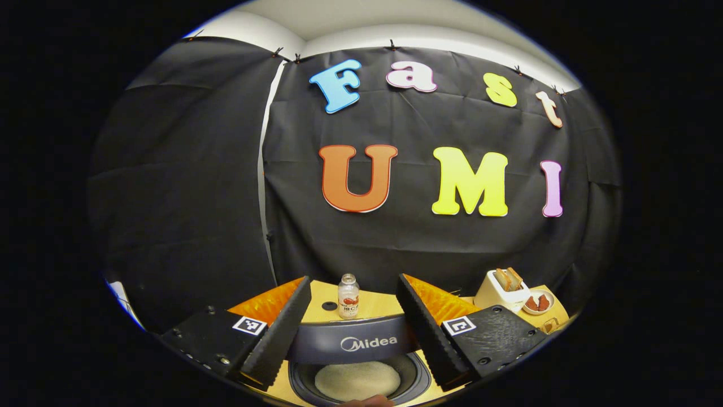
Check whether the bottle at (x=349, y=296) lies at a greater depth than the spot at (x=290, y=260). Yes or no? no
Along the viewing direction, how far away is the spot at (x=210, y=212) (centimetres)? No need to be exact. 53 centimetres
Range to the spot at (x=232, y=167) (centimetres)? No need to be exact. 59 centimetres
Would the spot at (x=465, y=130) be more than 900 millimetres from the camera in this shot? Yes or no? no
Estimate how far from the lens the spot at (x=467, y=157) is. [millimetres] 578 millimetres
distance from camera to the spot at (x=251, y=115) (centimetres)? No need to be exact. 60 centimetres
